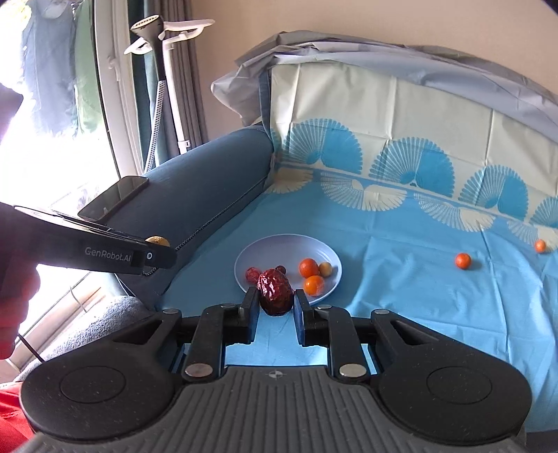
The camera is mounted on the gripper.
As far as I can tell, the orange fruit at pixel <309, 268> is 456 millimeters from the camera.
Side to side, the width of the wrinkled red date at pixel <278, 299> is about 16 millimeters.
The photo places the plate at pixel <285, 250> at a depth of 529 millimeters.
